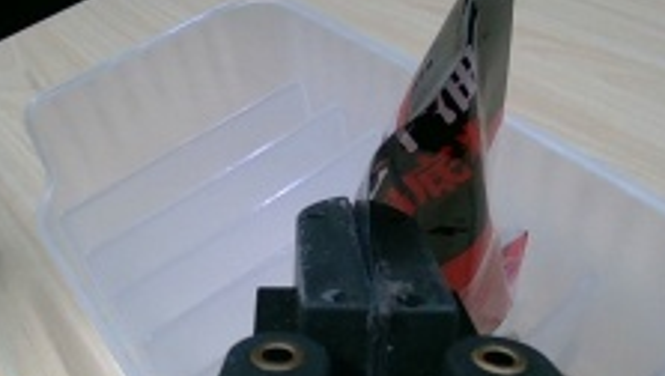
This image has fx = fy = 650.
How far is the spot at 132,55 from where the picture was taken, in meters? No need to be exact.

0.28 m

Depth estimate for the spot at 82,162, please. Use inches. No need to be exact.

11 in

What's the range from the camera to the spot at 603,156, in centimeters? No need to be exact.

34 cm

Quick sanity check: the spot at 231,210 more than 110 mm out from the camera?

Yep

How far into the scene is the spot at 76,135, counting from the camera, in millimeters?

278 mm

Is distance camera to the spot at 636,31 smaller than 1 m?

Yep

